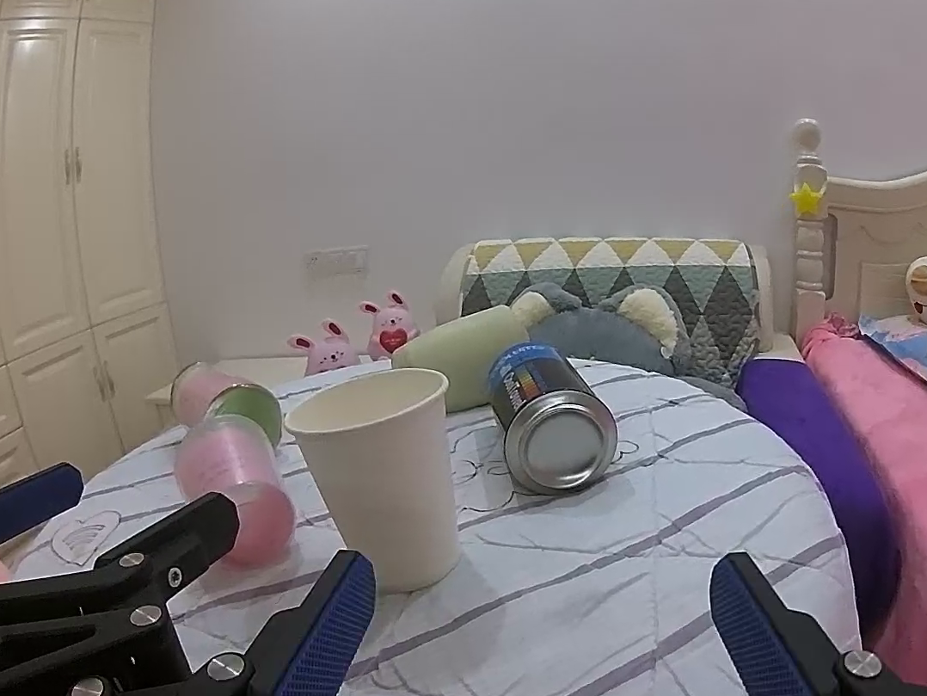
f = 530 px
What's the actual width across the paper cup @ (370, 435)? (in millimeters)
57 millimeters
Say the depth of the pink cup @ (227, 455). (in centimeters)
24.4 centimeters
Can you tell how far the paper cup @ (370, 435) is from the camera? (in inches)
7.5 inches
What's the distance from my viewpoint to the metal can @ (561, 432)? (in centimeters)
28.7 centimeters
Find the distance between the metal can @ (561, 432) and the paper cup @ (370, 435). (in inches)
4.8 inches
